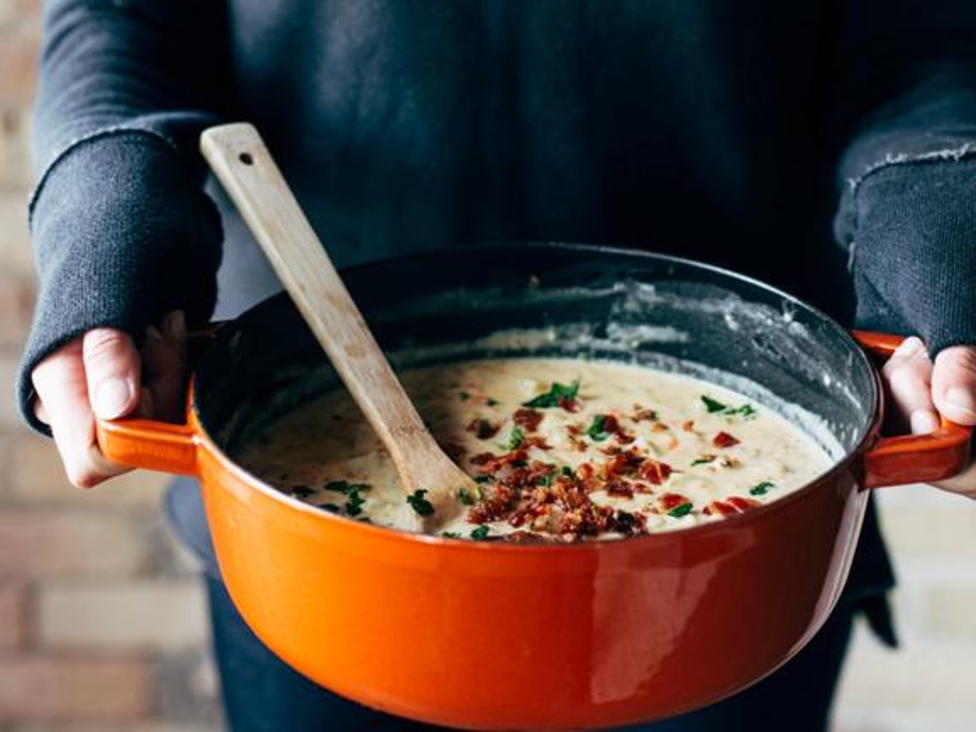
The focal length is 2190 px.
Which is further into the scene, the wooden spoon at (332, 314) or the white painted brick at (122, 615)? The white painted brick.
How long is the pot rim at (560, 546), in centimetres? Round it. About 25 cm.
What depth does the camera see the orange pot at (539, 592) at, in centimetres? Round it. About 75 cm.
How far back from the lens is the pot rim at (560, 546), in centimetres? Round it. About 74 cm.
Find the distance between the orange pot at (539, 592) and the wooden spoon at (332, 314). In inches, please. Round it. About 7 in.
